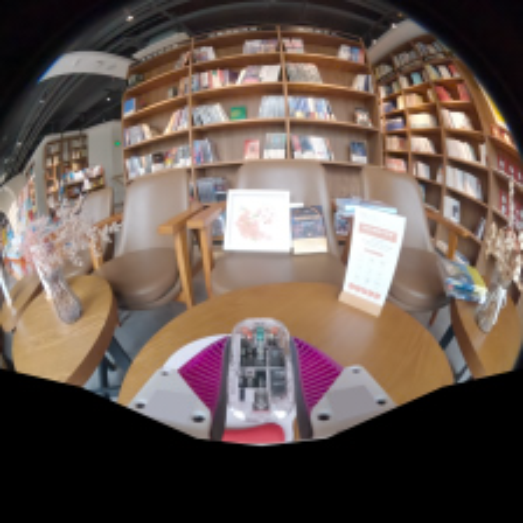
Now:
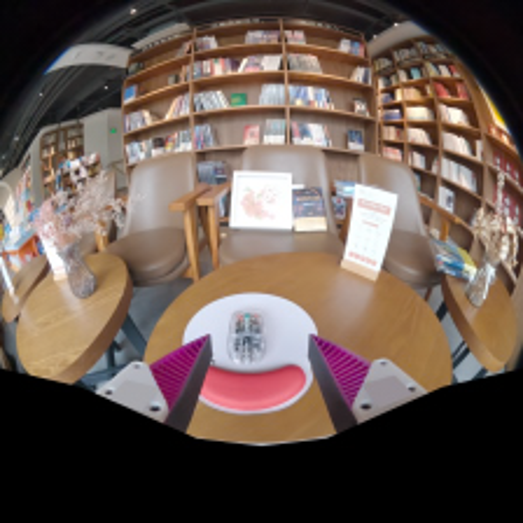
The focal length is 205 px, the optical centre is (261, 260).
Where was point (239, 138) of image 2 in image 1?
[239, 153]
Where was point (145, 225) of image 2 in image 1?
[140, 244]
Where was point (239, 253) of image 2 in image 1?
[231, 279]
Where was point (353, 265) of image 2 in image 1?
[354, 298]
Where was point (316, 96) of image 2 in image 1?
[316, 108]
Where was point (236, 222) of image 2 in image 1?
[231, 245]
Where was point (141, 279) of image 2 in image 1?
[130, 303]
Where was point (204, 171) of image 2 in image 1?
[204, 188]
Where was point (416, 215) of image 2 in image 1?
[423, 231]
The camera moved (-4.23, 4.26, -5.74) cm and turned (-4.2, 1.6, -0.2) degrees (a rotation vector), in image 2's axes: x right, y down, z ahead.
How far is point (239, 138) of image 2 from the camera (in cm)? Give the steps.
Match in image 1: (239, 153)
Lens distortion: too large to triangulate
Estimated depth ≈ 187.4 cm
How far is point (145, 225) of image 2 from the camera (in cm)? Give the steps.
Match in image 1: (140, 244)
Lens distortion: too large to triangulate
Estimated depth ≈ 106.0 cm
